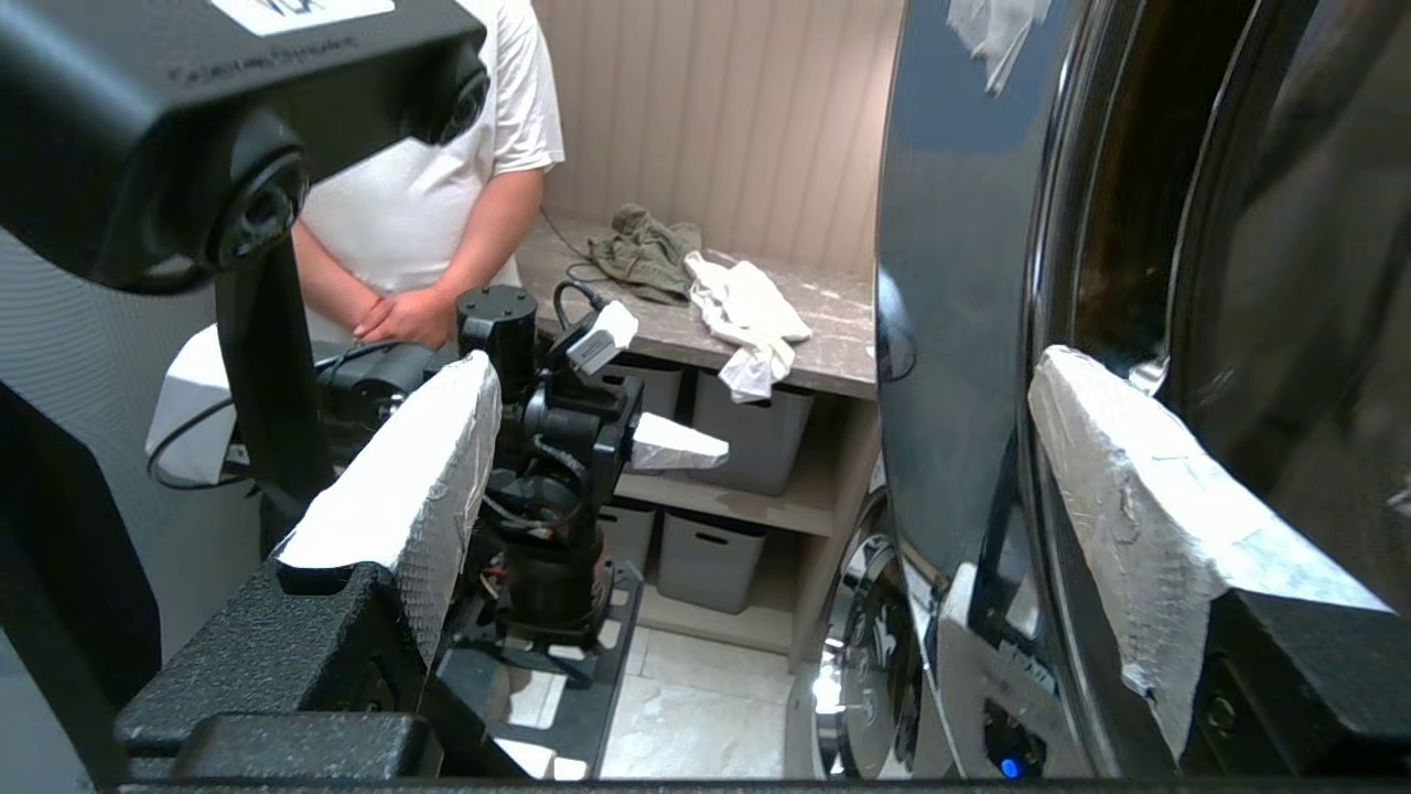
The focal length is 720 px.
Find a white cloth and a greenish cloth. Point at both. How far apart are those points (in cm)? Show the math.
White cloth: pixel (746, 312), depth ~ 135.2 cm
Greenish cloth: pixel (639, 257), depth ~ 144.4 cm
Difference in the image plane ~ 24.2 cm
Depth difference = 144.4 - 135.2 = 9.2 cm
Total distance = sqrt(difference in the image plane**2 + depth difference**2) = sqrt(24.2**2 + 9.2**2) = 25.9 cm
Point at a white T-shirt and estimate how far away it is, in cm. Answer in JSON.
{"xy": [384, 216], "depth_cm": 102.9}
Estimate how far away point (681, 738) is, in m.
1.56
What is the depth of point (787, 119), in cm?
152.2
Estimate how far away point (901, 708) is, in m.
0.97
